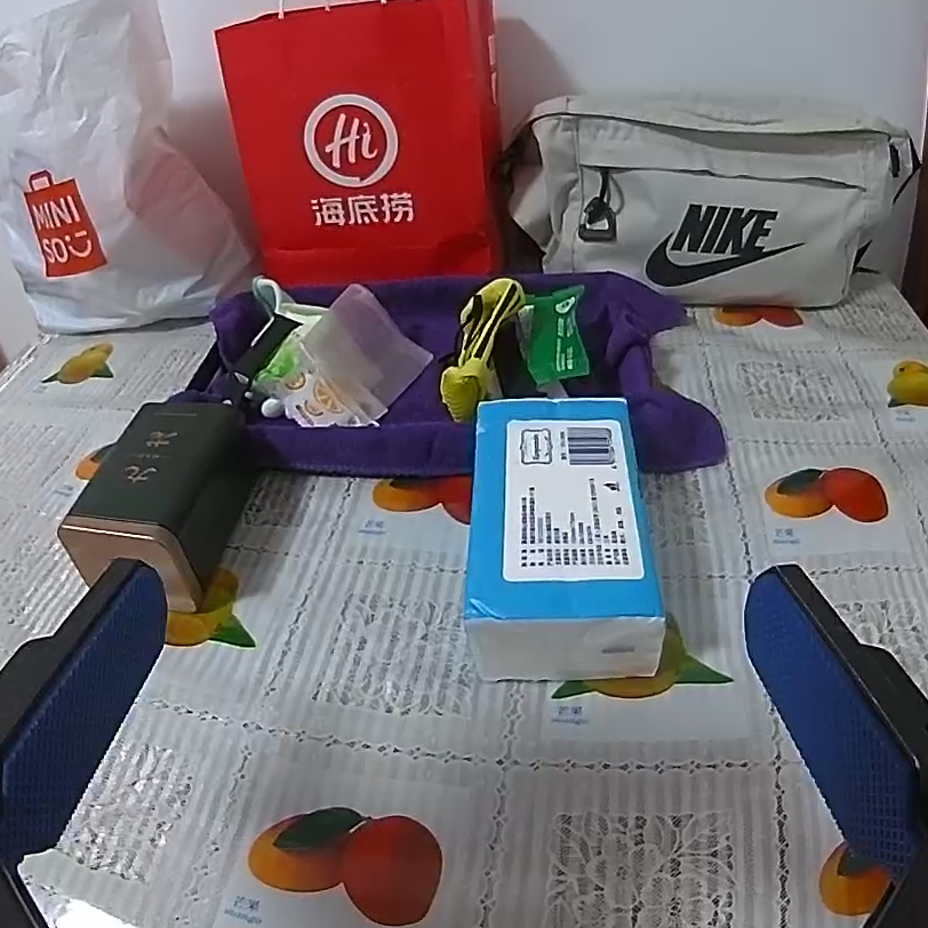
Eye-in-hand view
**Camera directions only: what left/right, up/down and forward/back move takes the green snack packet at <553, 345> to the purple cloth at <394, 454>?
(A) 10.4 centimetres to the left, 6.9 centimetres down, 3.7 centimetres back
(B) 10.4 centimetres to the left, 6.9 centimetres up, 3.7 centimetres back
(C) 10.4 centimetres to the right, 6.9 centimetres down, 3.7 centimetres back
(D) 10.4 centimetres to the right, 6.9 centimetres up, 3.7 centimetres back**
A

**width of the blue tissue pack more than 5 centimetres?
(A) Yes
(B) No**
A

**If the blue tissue pack at <559, 598> marks the destination, how far should the purple cloth at <394, 454> travel left/right, up/down and forward/back as the camera sees it?
(A) 8.4 centimetres to the left, 4.6 centimetres up, 14.3 centimetres back
(B) 8.4 centimetres to the right, 4.6 centimetres up, 14.3 centimetres back
(C) 8.4 centimetres to the left, 4.6 centimetres down, 14.3 centimetres back
(D) 8.4 centimetres to the right, 4.6 centimetres down, 14.3 centimetres back**
D

**From where the camera sits, is the red paper bag at <362, 108> farther or closer than the blue tissue pack?
(A) farther
(B) closer**
A

**Tell me whether the blue tissue pack is left or right of the red paper bag at <362, 108> in the image.
(A) right
(B) left**
A

**When the purple cloth at <394, 454> is moved to the red paper bag at <362, 108>, is the motion up or down in the image?
(A) up
(B) down**
A

